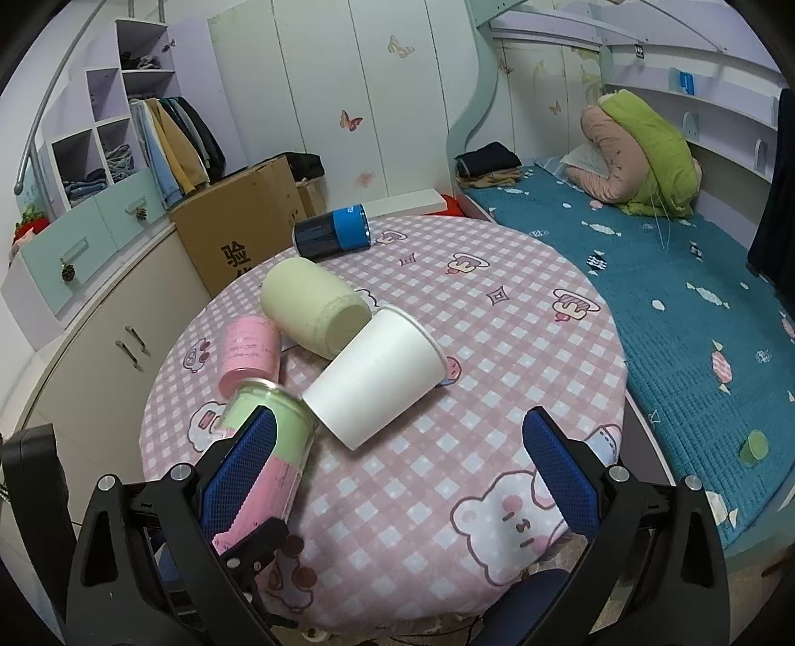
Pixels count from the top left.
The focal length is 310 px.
**The white paper cup at [393, 362] — real length (mm)?**
Roughly 87 mm

**Next: the white paper cup at [393, 362] or the cardboard box at [238, 223], which is closer to the camera?**
The white paper cup

**What's the camera's distance to the pink cup at [252, 344] (mm)?**
Roughly 245 mm

**Across, is the white paper cup at [393, 362] bigger than 30 mm?**
Yes

